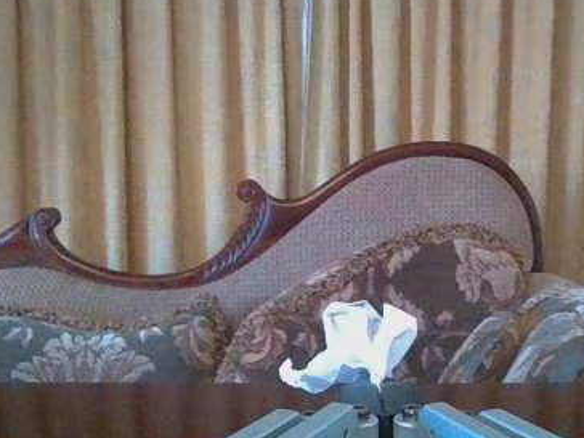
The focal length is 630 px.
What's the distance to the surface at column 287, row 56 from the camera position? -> About 220.7 cm
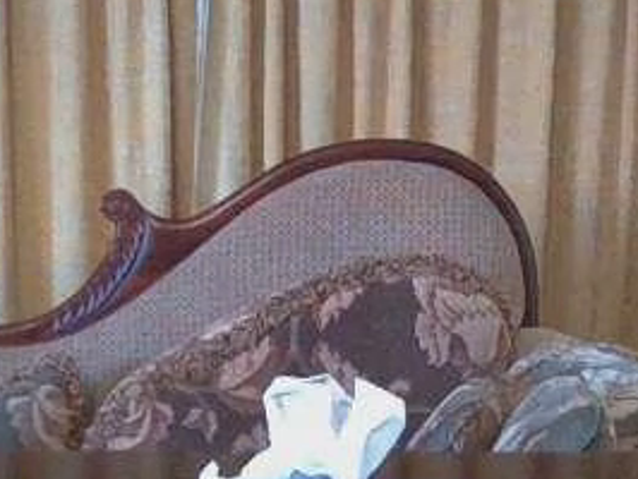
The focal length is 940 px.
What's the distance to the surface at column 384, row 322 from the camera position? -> About 154.4 cm
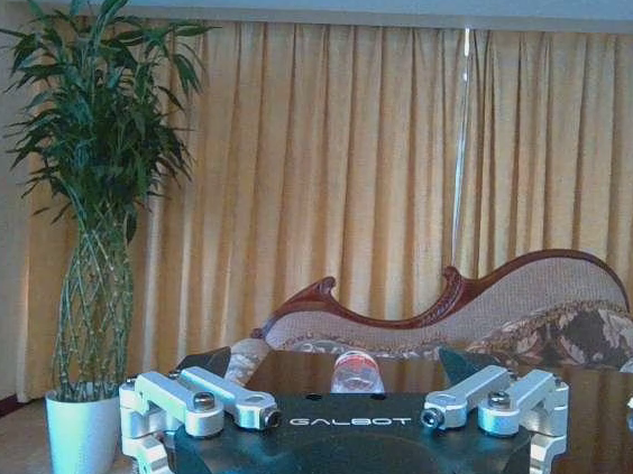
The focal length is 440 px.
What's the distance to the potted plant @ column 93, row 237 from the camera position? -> About 189.0 cm
